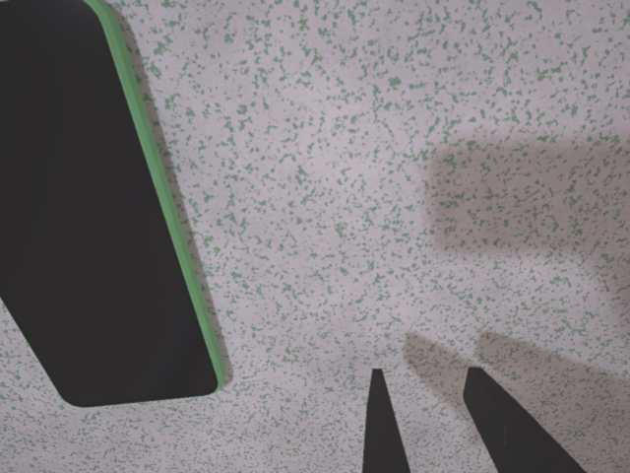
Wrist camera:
The phone right of the gripper?
1. No
2. Yes
=> 1
Should the arm shift up or down, in the image from its camera, to be aimed at the phone?
1. down
2. up
=> 2
which direction should the robot hand go, and how much, to face point (500, 5) straight on
1. right 1.9 cm, then up 11.8 cm
2. right 1.9 cm, then down 11.8 cm
=> 1
How close are the fingertips to point (40, 145), distance-wise?
1. 15.0 cm
2. 31.7 cm
3. 7.1 cm
=> 1
how far is point (40, 354) away from the gripper tips
1. 2.7 cm
2. 4.8 cm
3. 15.8 cm
4. 8.7 cm
=> 3
What's the range from the camera to the phone?
1. 12.3 cm
2. 20.2 cm
=> 1
